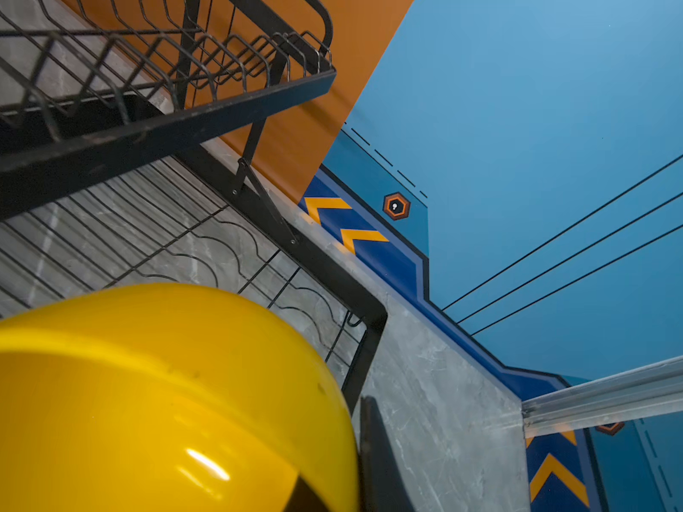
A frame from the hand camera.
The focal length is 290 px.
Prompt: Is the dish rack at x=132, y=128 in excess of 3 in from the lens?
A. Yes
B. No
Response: A

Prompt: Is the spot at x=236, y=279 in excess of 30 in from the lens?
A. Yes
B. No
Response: B

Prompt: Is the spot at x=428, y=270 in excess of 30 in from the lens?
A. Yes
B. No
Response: B

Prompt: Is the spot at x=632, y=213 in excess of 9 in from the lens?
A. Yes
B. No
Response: A

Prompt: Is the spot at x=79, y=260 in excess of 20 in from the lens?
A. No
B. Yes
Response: A

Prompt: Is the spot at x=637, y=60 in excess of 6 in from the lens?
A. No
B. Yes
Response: B

